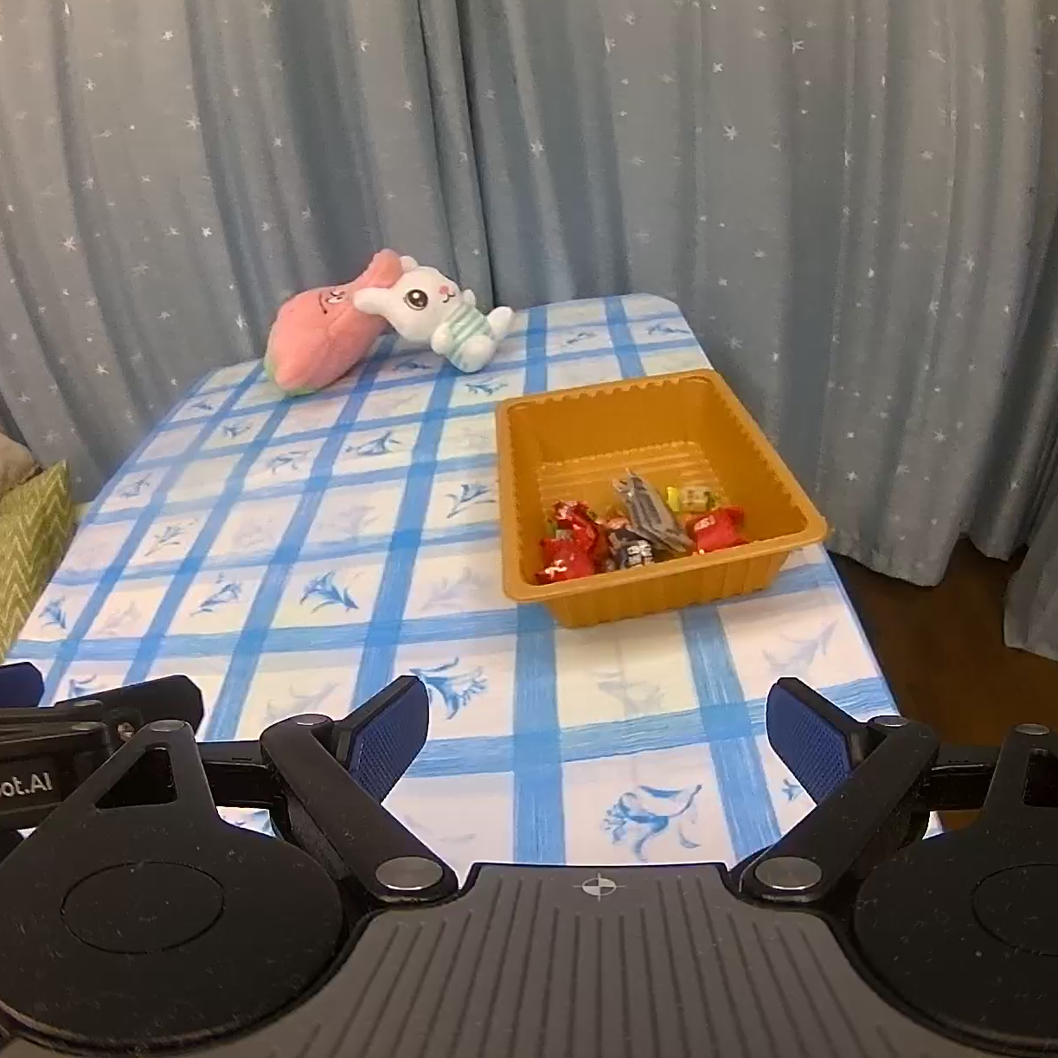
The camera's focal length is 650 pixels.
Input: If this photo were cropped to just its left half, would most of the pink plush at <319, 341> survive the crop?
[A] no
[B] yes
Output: [B]
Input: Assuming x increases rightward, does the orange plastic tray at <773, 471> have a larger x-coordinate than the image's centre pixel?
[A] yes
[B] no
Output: [A]
